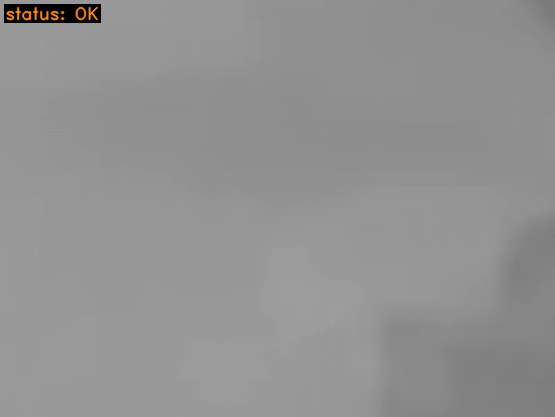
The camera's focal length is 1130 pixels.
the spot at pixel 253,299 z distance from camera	218 millimeters
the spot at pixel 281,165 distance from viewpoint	214 millimeters
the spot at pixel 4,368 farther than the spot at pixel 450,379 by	36 millimeters
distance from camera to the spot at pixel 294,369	215 millimeters
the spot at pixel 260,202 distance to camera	217 millimeters
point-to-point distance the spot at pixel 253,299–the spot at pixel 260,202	19 millimeters
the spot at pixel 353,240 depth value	210 millimeters
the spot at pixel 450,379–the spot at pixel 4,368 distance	94 millimeters
